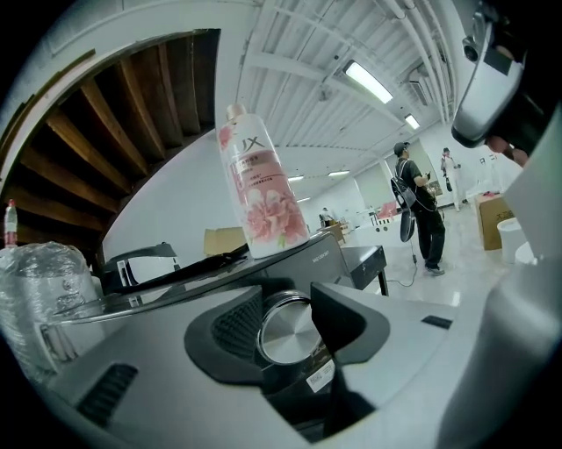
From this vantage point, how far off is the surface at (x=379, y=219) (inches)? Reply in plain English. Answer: The surface at (x=379, y=219) is at a depth of 108.0 inches.
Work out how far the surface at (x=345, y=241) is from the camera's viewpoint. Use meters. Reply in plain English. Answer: The z-distance from the camera to the surface at (x=345, y=241) is 4.679 meters.
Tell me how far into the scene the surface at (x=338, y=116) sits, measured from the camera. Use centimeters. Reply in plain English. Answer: The camera sees the surface at (x=338, y=116) at a depth of 204.0 centimeters.
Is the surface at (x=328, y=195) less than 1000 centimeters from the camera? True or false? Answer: true
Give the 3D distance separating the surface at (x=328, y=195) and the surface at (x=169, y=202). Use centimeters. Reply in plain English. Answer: Straight-line distance, the surface at (x=328, y=195) to the surface at (x=169, y=202): 612.5 centimeters.
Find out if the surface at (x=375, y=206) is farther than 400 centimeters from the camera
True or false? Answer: true
